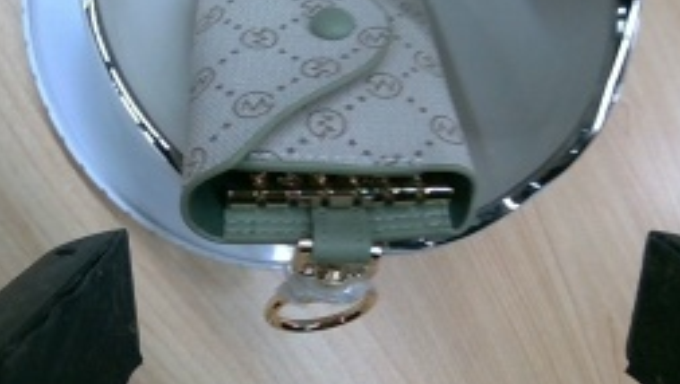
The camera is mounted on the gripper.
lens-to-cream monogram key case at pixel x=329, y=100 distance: 0.129 m
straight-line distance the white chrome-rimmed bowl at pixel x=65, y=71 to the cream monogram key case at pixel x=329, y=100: 0.099 m
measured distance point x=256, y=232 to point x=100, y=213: 0.089 m
